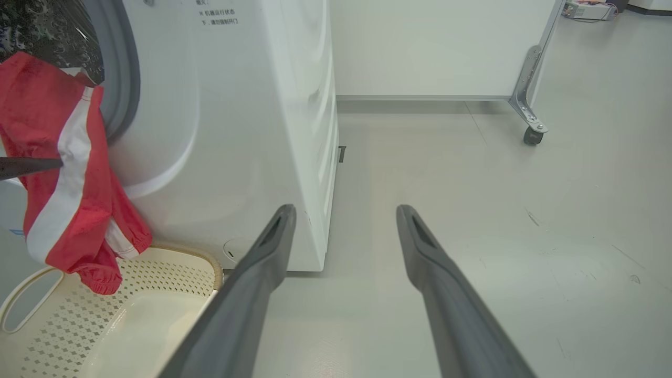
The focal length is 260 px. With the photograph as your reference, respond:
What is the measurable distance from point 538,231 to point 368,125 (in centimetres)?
59.1

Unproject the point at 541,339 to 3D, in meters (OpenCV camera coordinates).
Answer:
(0.324, 0.207, 0.387)

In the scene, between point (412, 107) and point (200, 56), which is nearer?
point (200, 56)

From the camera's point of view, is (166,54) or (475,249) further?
(475,249)

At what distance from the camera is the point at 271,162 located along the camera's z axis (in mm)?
293

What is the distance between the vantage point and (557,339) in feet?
1.26

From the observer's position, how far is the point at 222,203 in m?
0.35

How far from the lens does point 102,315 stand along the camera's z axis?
43.2 cm

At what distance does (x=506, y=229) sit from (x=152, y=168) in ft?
2.13

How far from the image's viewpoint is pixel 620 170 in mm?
636

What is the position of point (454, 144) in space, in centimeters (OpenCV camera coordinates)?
(36.7, -19.7, 78.0)

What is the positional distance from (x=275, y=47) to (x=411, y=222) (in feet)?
0.66

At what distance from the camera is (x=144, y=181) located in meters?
0.34

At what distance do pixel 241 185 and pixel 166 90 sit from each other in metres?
0.12

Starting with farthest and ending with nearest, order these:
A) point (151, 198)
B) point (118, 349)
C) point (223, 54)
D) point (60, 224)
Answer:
point (118, 349) → point (151, 198) → point (60, 224) → point (223, 54)

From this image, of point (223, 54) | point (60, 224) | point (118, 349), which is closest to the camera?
point (223, 54)

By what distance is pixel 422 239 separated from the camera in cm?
9.2

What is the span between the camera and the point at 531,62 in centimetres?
72.8

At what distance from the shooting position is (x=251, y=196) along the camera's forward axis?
1.094 ft

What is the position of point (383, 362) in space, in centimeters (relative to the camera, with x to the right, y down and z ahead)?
(7.5, 23.6, 38.7)

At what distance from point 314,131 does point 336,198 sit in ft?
0.90

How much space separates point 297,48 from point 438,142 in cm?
62.6

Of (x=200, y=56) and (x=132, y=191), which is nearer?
(x=200, y=56)
